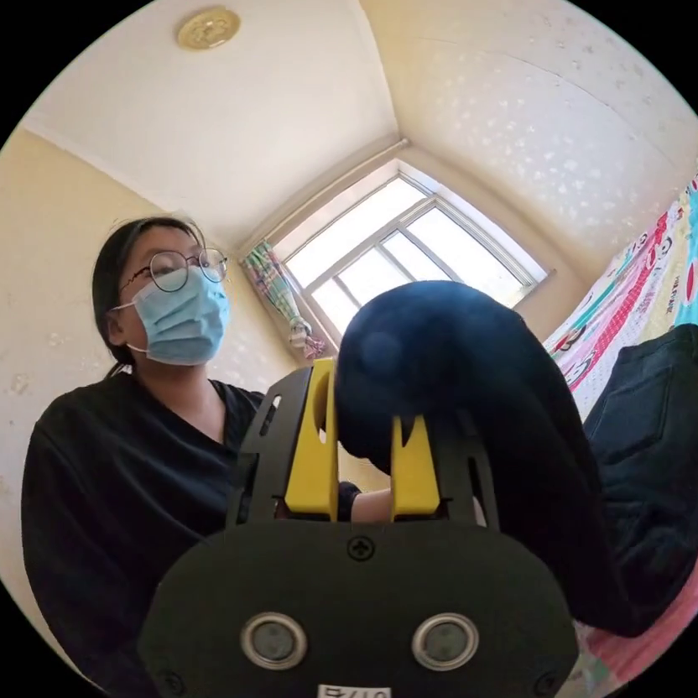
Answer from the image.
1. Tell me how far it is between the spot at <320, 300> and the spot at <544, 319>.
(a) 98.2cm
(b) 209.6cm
b
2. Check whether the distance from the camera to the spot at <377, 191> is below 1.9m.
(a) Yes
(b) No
b
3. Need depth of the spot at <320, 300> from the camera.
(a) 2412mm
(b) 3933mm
a
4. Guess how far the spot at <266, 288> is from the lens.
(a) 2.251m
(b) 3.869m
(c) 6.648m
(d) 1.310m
a
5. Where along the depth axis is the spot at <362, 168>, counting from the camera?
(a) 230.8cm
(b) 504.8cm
a
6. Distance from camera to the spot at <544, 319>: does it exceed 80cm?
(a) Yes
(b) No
a
